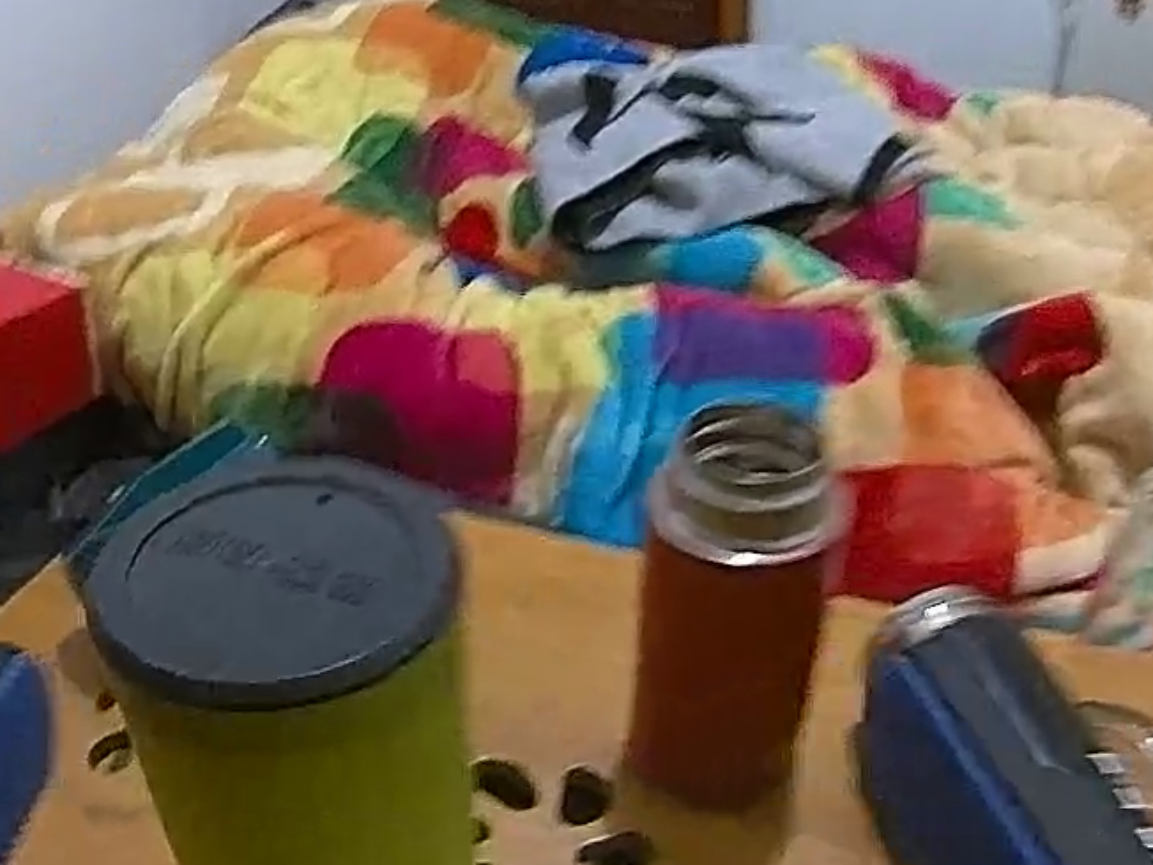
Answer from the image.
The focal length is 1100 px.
Is the brown-red flask small enough across to fit a 4 inches opening? True or false?

True.

